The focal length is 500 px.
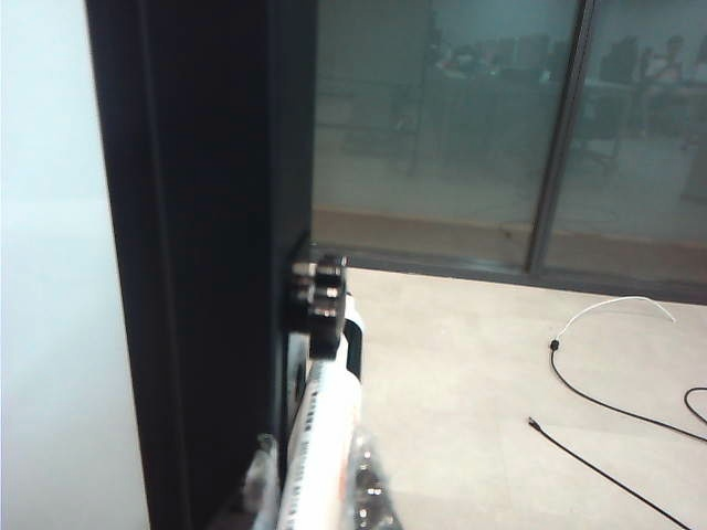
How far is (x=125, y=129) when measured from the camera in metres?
0.082

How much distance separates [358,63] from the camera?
185.8cm

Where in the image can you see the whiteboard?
(45, 276)

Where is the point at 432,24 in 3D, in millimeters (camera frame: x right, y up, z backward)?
(259, 851, -1798)

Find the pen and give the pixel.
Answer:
(328,425)

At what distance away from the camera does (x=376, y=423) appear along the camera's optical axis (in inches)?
53.68

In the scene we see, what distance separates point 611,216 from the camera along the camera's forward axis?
2.078 metres

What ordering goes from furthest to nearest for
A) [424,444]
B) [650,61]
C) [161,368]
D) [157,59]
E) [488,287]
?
1. [488,287]
2. [650,61]
3. [424,444]
4. [161,368]
5. [157,59]

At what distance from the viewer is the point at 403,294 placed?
206.9cm

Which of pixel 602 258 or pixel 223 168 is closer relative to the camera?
pixel 223 168

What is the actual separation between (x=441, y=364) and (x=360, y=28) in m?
1.216

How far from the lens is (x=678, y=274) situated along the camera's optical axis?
85.98 inches

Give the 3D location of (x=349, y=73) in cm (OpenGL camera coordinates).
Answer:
(-3.8, 70.7, -187.3)

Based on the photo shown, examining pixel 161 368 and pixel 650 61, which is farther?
pixel 650 61

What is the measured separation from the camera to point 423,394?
4.889ft

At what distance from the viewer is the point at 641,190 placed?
202.9 centimetres

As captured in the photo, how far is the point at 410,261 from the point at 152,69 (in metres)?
2.106

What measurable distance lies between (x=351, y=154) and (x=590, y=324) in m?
1.161

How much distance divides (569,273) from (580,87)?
768 mm
